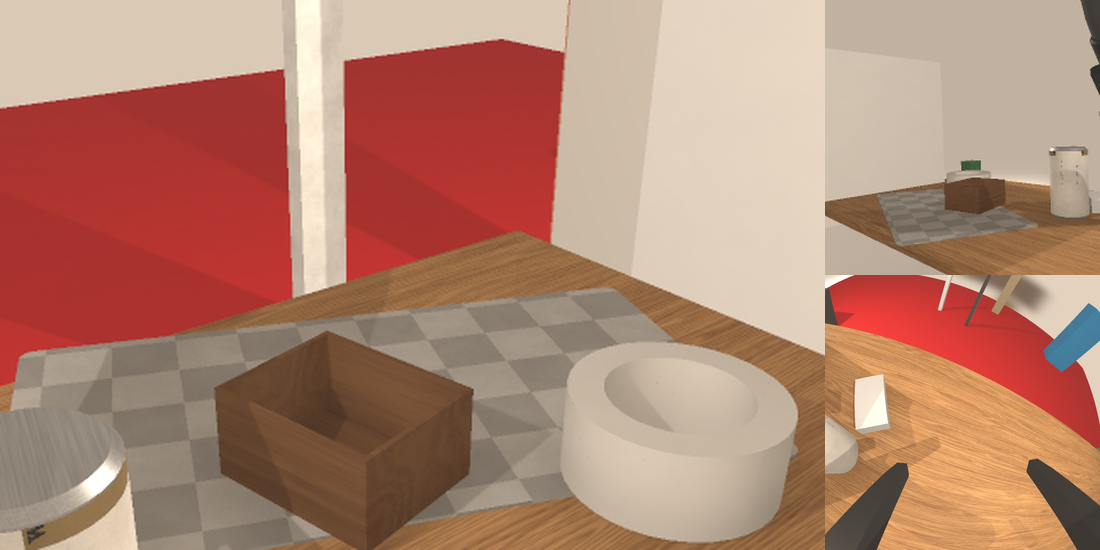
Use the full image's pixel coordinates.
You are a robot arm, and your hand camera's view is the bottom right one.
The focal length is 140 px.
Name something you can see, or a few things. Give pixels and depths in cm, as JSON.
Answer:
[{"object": "block", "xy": [871, 404], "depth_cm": 16.0}]

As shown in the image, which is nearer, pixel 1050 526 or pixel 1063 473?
pixel 1050 526

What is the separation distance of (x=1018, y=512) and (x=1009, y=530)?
37mm

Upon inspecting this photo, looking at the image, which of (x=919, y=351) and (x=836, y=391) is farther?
(x=919, y=351)

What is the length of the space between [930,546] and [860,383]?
0.869 ft

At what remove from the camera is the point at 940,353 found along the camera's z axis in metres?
1.435

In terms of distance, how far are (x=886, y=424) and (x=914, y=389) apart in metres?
0.081

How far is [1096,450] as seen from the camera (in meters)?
0.383

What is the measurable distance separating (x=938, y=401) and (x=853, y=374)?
6.54 inches

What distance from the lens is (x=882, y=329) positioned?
4.325ft

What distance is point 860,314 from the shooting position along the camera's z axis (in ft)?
4.277

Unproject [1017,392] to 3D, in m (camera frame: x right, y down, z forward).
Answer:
(0.679, -0.239, 1.603)

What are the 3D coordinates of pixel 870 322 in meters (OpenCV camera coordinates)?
(-1.230, -1.230, 1.302)

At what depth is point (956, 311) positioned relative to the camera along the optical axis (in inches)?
78.14

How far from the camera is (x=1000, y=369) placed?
1660mm

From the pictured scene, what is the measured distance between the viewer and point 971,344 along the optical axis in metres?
1.669

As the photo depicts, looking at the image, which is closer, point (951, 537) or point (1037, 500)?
point (951, 537)

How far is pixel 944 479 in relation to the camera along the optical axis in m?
0.181
